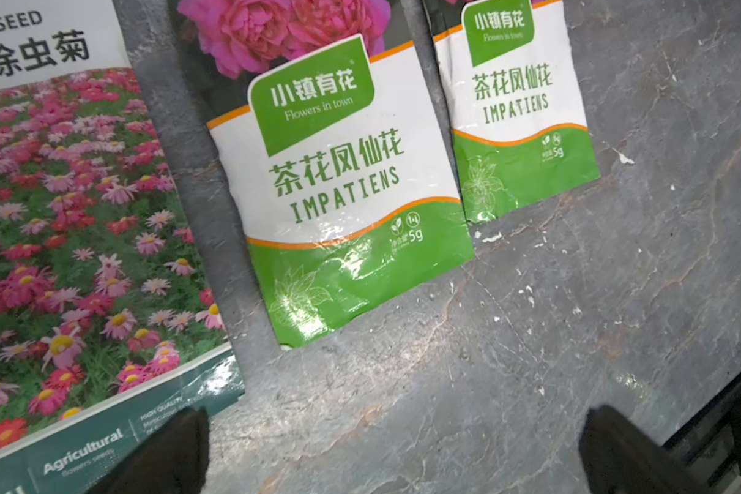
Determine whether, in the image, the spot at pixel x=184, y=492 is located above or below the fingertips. below
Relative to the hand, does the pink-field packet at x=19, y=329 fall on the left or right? left
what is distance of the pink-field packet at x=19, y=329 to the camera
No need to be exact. approximately 5 inches
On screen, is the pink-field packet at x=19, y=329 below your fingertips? no
